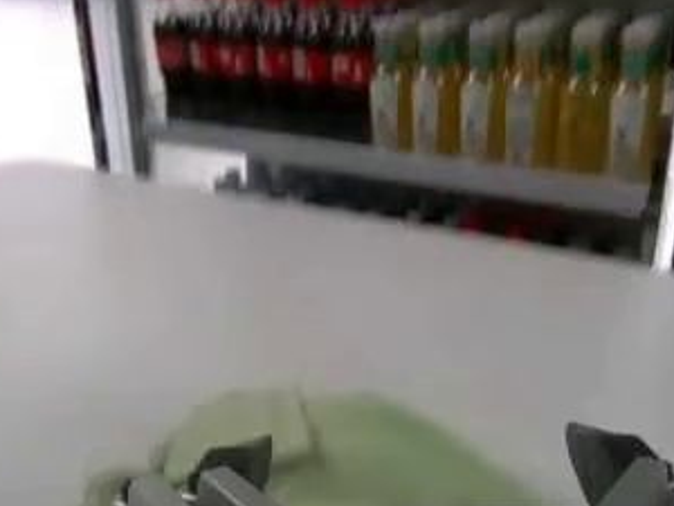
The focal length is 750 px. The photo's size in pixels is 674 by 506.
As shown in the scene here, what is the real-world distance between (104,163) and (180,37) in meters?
0.258

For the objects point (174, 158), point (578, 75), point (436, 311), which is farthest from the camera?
point (174, 158)

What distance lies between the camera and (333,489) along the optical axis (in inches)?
13.03

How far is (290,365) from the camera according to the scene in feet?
1.427

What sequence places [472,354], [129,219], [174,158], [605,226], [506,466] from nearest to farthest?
[506,466] → [472,354] → [129,219] → [605,226] → [174,158]

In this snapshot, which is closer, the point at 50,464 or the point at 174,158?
the point at 50,464

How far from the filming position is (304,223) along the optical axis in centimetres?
65.0

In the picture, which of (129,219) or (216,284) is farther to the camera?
(129,219)

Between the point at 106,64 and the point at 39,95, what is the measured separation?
0.416 m

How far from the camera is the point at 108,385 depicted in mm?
423

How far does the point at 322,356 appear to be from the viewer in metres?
0.442

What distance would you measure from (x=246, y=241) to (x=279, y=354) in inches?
7.35

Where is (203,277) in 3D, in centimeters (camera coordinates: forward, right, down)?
(55.3, -9.6, 1.9)

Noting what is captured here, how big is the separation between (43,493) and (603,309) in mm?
347

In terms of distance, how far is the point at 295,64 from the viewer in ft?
3.930

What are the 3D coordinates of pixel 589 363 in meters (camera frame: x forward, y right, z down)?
(0.423, 0.148, 0.065)

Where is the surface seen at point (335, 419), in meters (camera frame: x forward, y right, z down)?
(0.374, 0.000, 0.084)

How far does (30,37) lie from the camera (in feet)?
8.220

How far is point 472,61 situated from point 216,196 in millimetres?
505

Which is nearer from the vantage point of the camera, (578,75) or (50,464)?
(50,464)

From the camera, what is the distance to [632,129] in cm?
95.8

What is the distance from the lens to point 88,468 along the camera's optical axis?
0.354m

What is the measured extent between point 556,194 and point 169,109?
71.7cm
